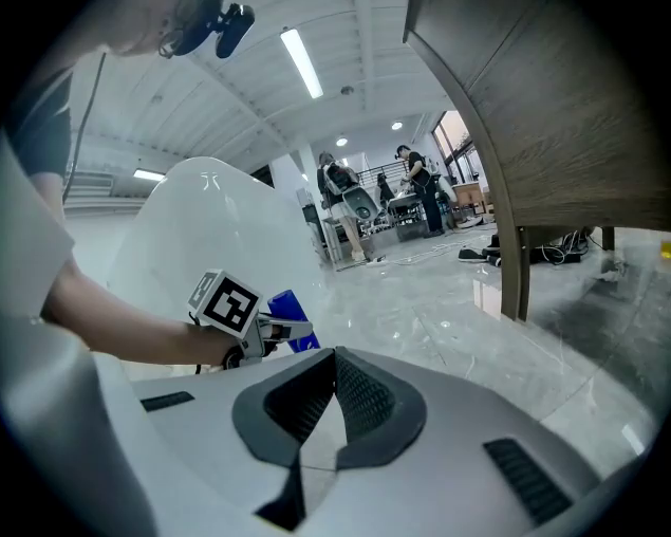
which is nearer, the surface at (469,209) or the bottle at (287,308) the bottle at (287,308)
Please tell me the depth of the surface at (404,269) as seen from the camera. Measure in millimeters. 917 millimeters
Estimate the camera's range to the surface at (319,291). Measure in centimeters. 92.3 centimeters
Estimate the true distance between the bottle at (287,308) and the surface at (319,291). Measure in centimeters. 65.1 centimeters
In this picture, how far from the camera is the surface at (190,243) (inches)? 9.9 inches
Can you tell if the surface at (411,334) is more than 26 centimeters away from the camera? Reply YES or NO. YES
